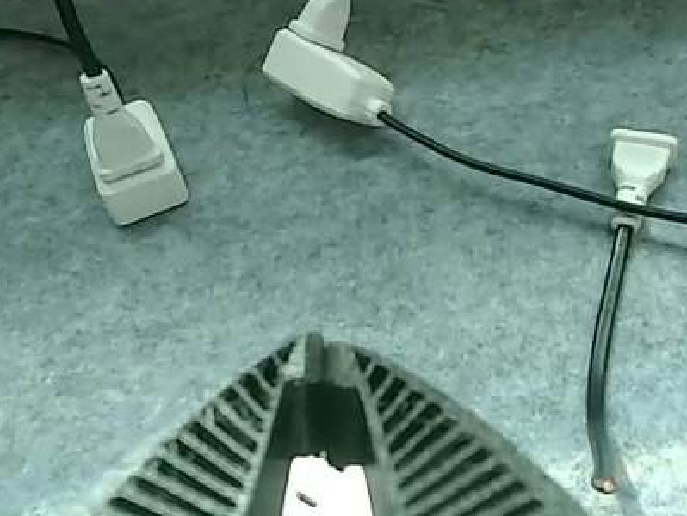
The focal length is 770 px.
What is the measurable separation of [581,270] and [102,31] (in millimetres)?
265

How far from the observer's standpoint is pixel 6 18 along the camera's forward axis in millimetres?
409

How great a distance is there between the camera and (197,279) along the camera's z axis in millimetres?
279

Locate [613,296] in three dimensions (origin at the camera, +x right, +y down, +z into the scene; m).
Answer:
(0.085, 0.012, 0.240)

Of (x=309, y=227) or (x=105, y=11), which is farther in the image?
(x=105, y=11)

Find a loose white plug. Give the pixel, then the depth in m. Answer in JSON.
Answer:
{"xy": [641, 159], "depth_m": 0.262}

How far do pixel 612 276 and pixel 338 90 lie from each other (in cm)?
12.1

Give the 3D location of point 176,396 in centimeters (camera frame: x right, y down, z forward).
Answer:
(-5.2, 4.3, 25.1)

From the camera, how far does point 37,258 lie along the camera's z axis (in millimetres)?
300

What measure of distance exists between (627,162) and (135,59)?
23.1cm

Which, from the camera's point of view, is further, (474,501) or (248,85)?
(248,85)

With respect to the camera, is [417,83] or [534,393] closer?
[534,393]

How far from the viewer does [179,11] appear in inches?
15.25

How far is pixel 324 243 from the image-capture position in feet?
0.914

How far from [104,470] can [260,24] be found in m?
0.218

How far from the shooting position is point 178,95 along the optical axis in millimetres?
347

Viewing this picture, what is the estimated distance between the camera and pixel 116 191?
28.9 cm

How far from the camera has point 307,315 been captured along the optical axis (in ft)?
0.856

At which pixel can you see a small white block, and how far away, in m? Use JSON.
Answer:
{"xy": [329, 515], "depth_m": 0.199}
